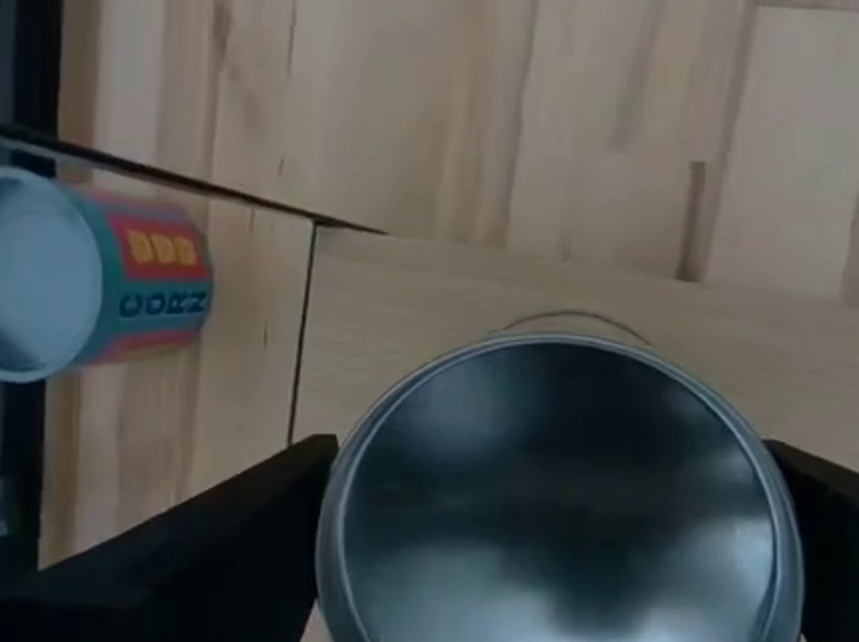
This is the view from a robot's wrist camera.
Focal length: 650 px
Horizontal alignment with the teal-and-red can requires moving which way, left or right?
left
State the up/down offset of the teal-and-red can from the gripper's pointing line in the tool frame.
0.012 metres up
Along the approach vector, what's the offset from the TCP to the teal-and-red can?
0.098 metres
